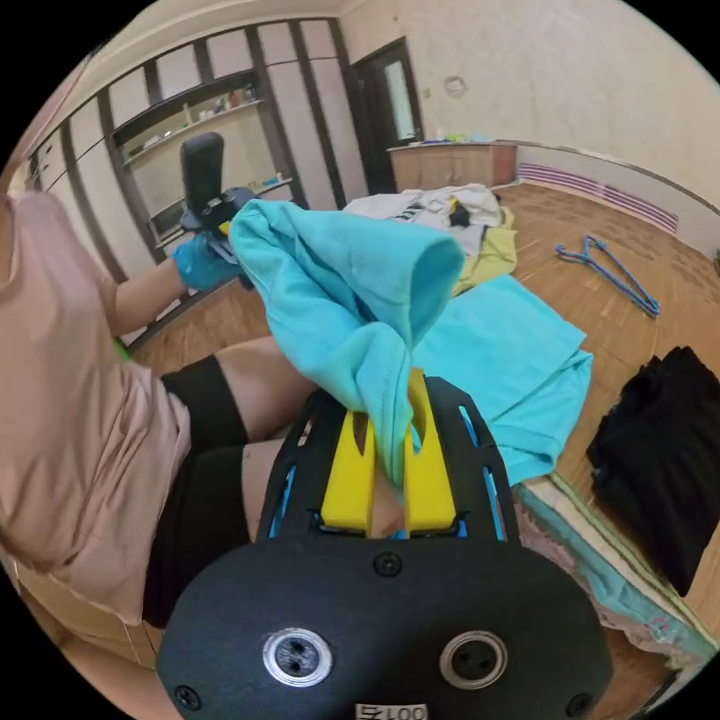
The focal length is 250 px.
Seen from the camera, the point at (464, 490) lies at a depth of 0.060 meters.
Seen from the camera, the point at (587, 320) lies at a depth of 0.352 meters.
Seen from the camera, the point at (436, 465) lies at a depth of 0.069 meters.
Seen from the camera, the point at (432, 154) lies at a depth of 1.557 meters.
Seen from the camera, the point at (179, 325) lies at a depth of 2.304 meters.
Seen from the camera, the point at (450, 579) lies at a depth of 0.037 meters.
